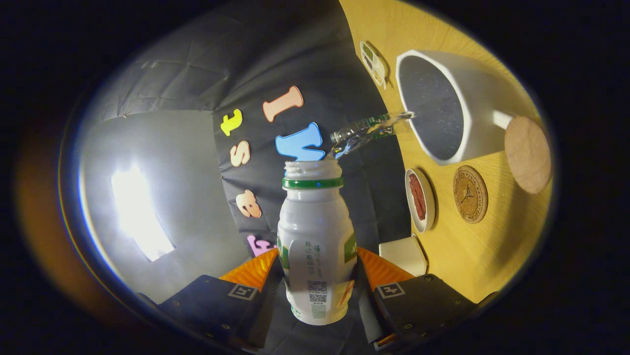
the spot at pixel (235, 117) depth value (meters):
0.968
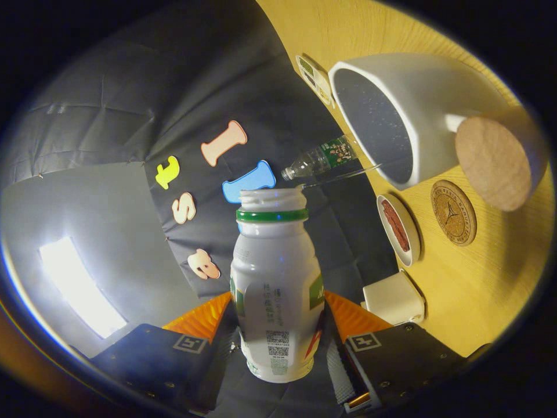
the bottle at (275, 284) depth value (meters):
0.088
